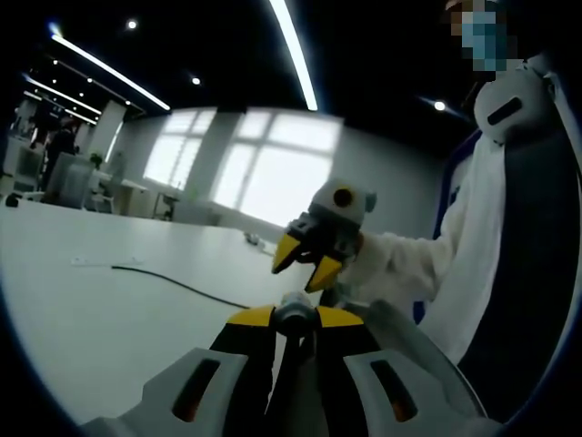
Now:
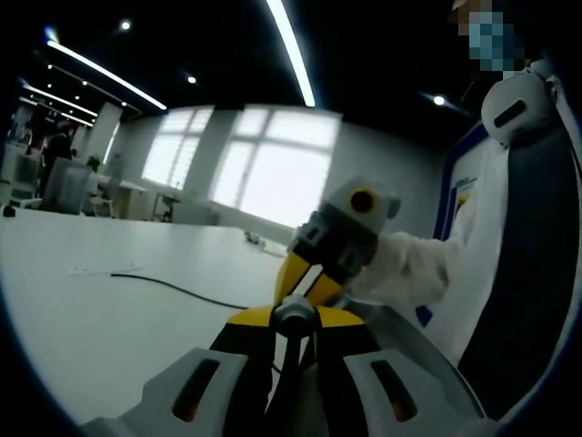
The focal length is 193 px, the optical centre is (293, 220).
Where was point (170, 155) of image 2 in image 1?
[172, 155]
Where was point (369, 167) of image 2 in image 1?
[370, 171]
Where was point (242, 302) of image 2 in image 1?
[241, 300]
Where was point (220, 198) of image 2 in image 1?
[221, 199]
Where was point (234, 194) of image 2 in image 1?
[235, 196]
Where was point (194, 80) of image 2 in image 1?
[198, 81]
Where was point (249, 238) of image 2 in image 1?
[249, 239]
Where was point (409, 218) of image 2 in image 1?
[408, 221]
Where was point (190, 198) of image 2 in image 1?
[191, 199]
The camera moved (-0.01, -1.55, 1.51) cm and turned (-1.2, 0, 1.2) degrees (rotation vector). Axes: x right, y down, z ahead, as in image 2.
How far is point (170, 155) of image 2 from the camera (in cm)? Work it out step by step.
Same point in image 1: (172, 155)
Lens distortion: too large to triangulate
Depth by eye ≈ 292.6 cm
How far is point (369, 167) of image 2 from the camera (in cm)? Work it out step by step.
Same point in image 1: (370, 171)
Lens distortion: too large to triangulate
Depth by eye ≈ 229.9 cm
